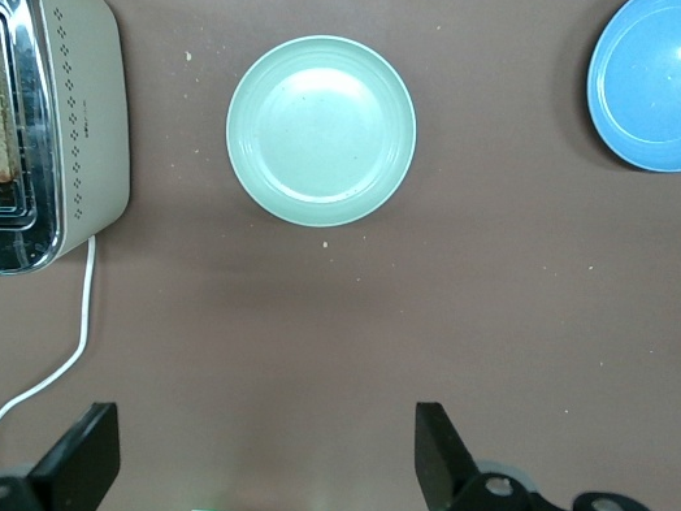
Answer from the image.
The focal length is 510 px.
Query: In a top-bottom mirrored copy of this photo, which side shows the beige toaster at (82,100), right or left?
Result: left
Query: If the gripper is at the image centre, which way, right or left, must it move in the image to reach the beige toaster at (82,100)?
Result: left
